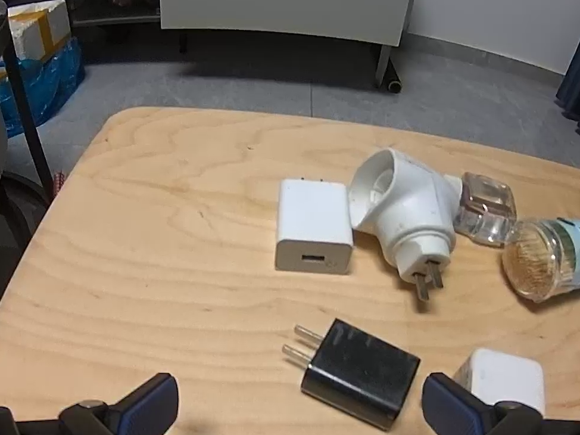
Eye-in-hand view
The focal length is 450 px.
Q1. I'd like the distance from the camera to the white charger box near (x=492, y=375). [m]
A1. 0.187 metres

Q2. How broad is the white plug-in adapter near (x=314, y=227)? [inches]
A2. 1.6 inches

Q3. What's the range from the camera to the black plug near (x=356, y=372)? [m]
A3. 0.190 metres

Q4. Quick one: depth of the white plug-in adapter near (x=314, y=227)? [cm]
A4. 23.8 centimetres

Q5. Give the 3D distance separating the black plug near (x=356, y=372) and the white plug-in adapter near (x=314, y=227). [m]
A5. 0.085 metres

